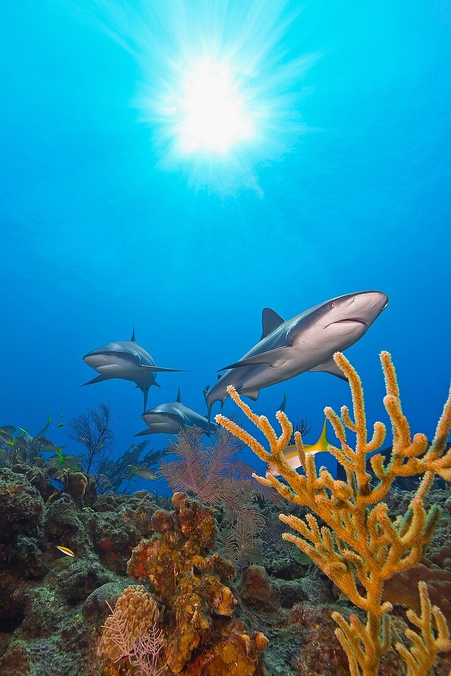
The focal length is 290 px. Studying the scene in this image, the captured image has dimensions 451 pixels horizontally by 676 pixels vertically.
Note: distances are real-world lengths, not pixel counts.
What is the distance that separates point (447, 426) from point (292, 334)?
14.2 feet

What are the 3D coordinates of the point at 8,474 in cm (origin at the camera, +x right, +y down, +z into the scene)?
(-302, 190, 400)

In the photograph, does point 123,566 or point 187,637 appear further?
point 123,566

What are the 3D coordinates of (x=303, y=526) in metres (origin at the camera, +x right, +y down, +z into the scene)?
(0.53, 1.28, 1.95)

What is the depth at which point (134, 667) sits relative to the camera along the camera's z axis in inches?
88.0

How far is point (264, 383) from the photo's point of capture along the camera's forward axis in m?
7.82

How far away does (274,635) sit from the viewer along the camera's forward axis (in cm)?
281

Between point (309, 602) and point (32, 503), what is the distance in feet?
11.6

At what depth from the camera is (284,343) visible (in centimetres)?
601

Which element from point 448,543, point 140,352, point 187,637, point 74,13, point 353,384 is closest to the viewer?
point 353,384

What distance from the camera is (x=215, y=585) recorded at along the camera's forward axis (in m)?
2.50

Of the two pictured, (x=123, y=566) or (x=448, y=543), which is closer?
(x=448, y=543)

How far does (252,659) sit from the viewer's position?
2.10 m

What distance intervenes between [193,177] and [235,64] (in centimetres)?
1278

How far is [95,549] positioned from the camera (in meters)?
4.33

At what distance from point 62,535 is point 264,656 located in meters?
3.07

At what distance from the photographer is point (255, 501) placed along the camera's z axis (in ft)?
26.5

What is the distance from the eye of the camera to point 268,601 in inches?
126

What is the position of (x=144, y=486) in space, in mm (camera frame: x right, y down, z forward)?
(-17760, 32370, 62625)

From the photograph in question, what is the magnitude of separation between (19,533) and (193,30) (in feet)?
106

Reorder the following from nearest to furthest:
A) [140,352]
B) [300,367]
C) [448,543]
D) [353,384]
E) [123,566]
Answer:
1. [353,384]
2. [448,543]
3. [123,566]
4. [300,367]
5. [140,352]

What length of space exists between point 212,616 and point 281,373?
5.15m

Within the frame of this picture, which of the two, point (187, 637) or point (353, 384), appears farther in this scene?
point (187, 637)
